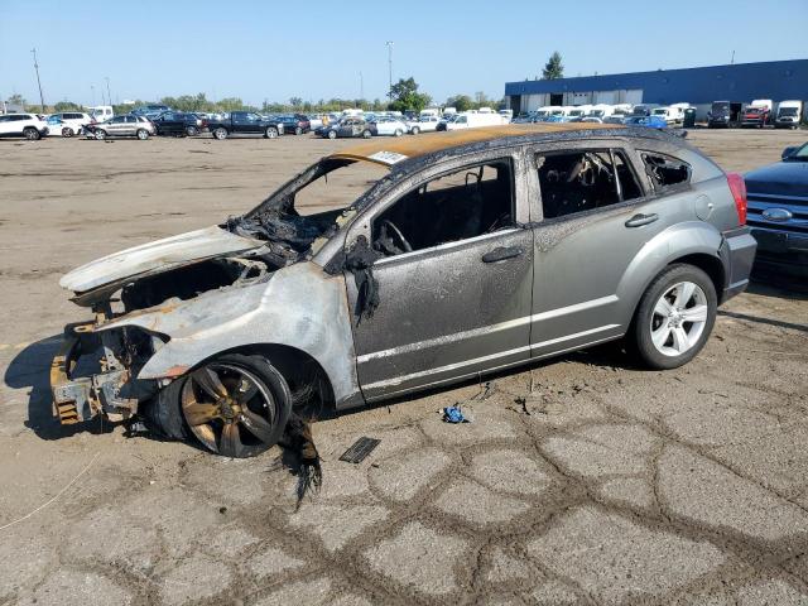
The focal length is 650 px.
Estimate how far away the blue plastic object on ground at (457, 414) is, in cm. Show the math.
Opposite edges: (443, 419), (469, 419)
Actual size ≈ 16.7 cm
Size in pixels = 469 - 443 = 26 px
Distance from the camera = focal length · actual size / size in pixels = 650 · 16.7 / 26 = 417.5 cm
